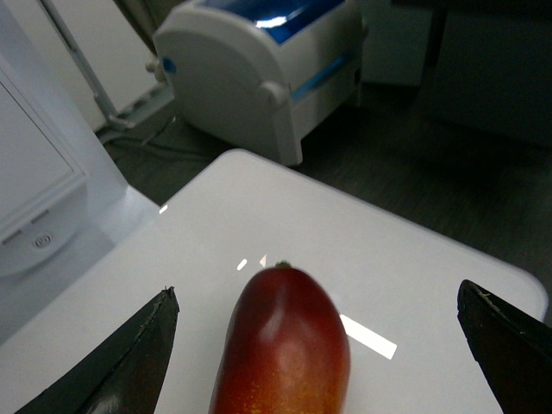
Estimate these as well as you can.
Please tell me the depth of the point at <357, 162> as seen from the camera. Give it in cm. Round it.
42 centimetres
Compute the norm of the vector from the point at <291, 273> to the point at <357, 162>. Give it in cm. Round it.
26 centimetres
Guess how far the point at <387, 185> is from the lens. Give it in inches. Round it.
15 inches
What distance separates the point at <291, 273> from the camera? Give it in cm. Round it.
19 centimetres
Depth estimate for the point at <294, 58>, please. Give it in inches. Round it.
16 inches
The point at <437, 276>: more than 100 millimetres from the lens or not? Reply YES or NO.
YES
